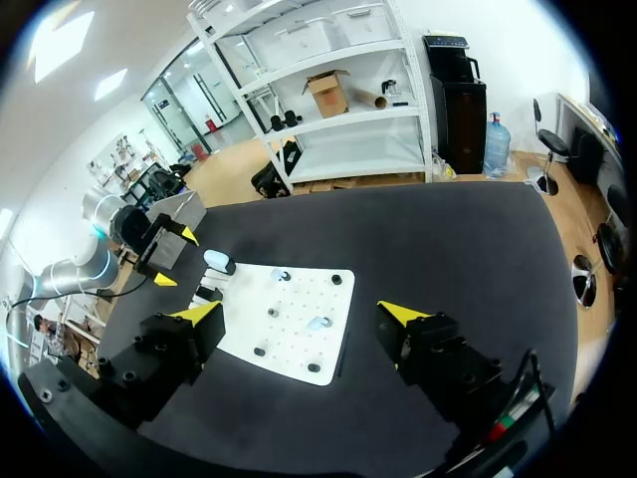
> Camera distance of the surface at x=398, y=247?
28.5 cm
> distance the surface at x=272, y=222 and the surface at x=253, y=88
121.6 cm
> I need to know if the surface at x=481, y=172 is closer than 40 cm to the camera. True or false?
False
